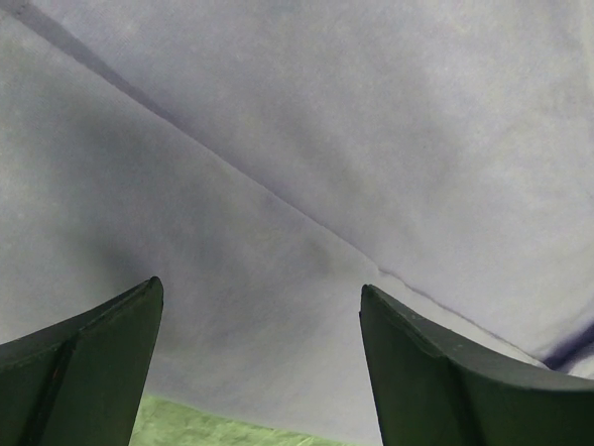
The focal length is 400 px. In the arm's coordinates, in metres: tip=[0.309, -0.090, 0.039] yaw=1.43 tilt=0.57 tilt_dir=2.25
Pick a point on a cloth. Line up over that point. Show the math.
Cloth: at (273, 156)
Going straight down, the gripper lands at: (236, 256)
Gap right in the image ≈ 0.017 m
Gap up in the image ≈ 0.043 m
Image right, in the arm's axes = (cos(yaw), sin(yaw)) = (cos(1.43), sin(1.43)) = (0.140, 0.990)
Image up, in the arm's axes = (-sin(yaw), cos(yaw)) = (-0.990, 0.140)
Move = gap right × image right + gap up × image up = 0.017 × (0.140, 0.990) + 0.043 × (-0.990, 0.140) = (-0.040, 0.023) m
Goal = tip + move = (0.309, -0.090) + (-0.040, 0.023) = (0.269, -0.067) m
Length of the move = √((-0.040)² + 0.023²) = 0.046 m
Lined up before moving (within 0.02 m)? 0.046 ≥ 0.02, so no
